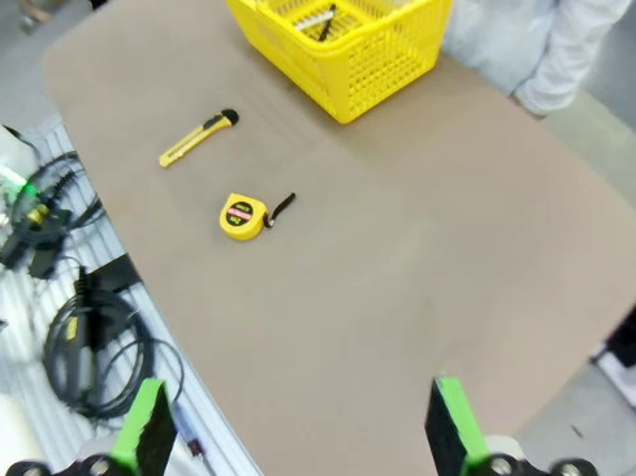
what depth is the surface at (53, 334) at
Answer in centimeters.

75.7 centimeters

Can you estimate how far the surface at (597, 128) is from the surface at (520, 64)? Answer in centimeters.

114.2 centimeters

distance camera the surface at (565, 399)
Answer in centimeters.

127.3 centimeters

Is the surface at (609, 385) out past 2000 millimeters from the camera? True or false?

false

